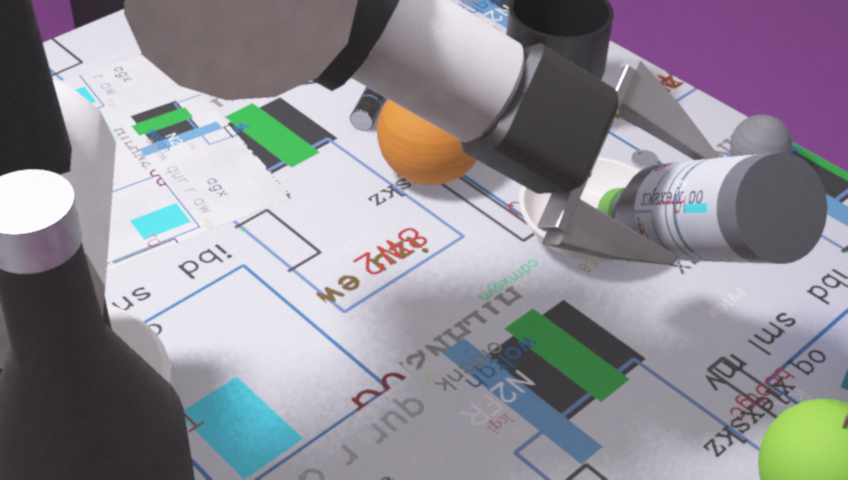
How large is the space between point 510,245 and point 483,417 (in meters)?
0.15

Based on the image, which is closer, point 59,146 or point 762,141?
point 59,146

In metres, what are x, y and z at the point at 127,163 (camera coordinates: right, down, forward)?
(-0.208, -0.054, 0.867)

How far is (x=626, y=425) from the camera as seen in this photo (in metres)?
0.71

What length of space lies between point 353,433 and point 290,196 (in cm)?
20.9

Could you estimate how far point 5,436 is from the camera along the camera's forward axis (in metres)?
0.43

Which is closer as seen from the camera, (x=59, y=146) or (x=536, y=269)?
(x=59, y=146)

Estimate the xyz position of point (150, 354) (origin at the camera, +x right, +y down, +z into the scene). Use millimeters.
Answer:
(-153, 64, 691)

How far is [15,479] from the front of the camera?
43.2 cm

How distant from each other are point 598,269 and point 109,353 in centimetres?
43.7

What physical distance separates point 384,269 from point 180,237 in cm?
13.7

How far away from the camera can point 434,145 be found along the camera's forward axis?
2.668 ft

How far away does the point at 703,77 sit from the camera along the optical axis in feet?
7.85

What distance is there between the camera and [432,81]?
57.5 cm

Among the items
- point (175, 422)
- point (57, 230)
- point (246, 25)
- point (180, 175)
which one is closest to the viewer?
point (57, 230)

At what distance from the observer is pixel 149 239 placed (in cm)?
81.1

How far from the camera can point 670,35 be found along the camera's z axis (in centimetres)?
249.8
